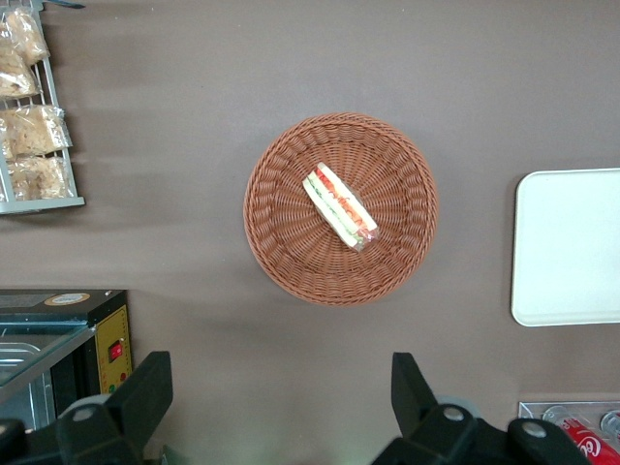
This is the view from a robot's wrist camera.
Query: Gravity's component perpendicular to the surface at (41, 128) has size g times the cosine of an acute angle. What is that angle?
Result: approximately 6°
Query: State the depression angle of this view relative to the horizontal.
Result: approximately 82°
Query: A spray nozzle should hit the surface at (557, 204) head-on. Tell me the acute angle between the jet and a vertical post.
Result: approximately 1°
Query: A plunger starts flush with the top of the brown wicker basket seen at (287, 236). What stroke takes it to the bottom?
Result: approximately 46 mm
